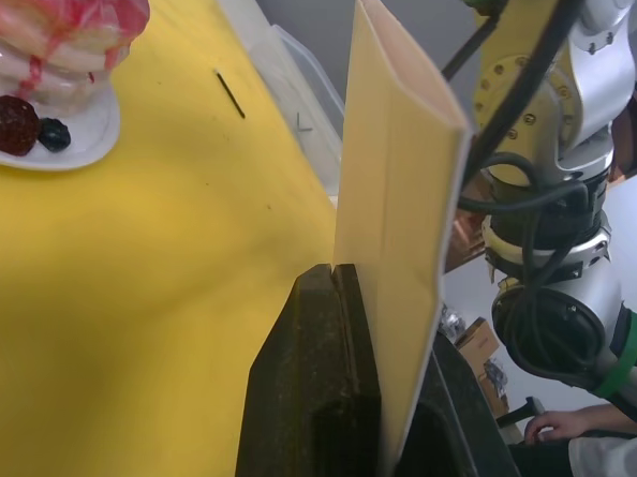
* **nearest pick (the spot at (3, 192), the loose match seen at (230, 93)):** The spot at (3, 192)
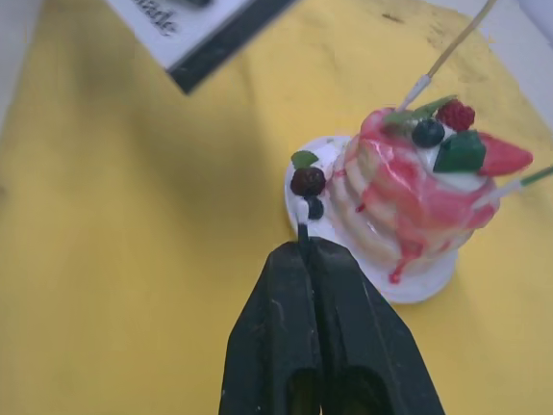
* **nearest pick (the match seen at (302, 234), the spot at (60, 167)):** The match seen at (302, 234)
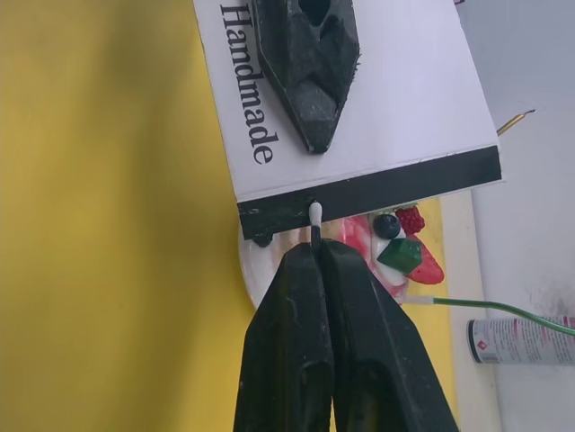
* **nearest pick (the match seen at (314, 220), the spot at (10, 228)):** The match seen at (314, 220)
